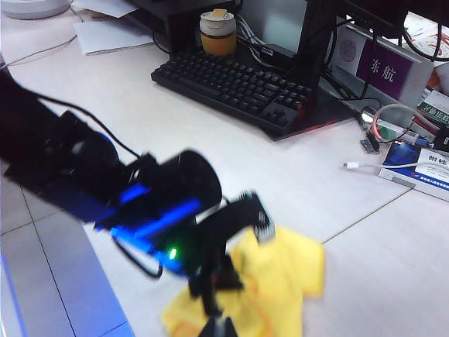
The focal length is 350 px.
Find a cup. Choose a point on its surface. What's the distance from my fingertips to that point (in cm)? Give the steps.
Where the fingertips would meet: pixel (219, 321), depth ≈ 9.6 cm
Cup: pixel (217, 23), depth ≈ 79.9 cm
Forward = object depth − fingertip depth = 79.9 − 9.6 = 70.3 cm
Right of the fingertips ≈ -6.9 cm
Down from the fingertips ≈ -40.1 cm
Distance = √(forward² + right² + down²) = √(70.3² + (-6.9)² + (-40.1)²) = 81.2 cm
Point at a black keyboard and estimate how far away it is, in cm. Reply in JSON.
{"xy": [258, 97], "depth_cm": 72.3}
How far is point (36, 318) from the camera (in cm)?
121.5
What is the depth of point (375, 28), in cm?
47.8
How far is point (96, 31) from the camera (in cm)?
100.1
